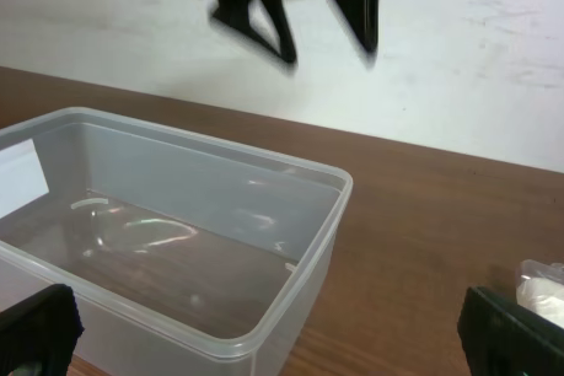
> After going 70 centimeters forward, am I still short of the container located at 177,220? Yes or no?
no
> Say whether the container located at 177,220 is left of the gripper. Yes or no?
yes
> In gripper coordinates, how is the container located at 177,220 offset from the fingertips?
left by 9.4 centimeters; down by 16.2 centimeters; forward by 28.2 centimeters
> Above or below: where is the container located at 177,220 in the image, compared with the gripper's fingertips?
above
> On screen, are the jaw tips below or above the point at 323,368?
above
